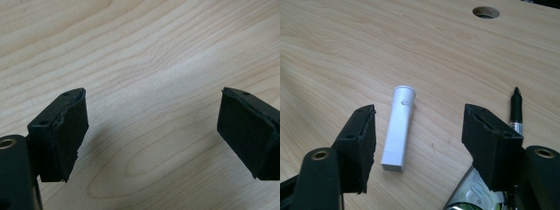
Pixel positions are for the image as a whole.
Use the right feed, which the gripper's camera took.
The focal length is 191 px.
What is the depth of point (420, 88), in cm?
24.4
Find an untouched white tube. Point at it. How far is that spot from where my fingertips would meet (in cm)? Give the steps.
Where the fingertips would meet: at (417, 116), depth ≈ 11.2 cm
Untouched white tube: at (399, 128), depth ≈ 18.3 cm
Forward = object depth - fingertip depth = 18.3 - 11.2 = 7.1 cm
Right of the fingertips ≈ -1.2 cm
Down from the fingertips ≈ 1.7 cm
Total distance = √(forward² + right² + down²) = √(7.1² + (-1.2)² + 1.7²) = 7.4 cm
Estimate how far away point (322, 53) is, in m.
0.30
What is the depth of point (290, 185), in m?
0.06
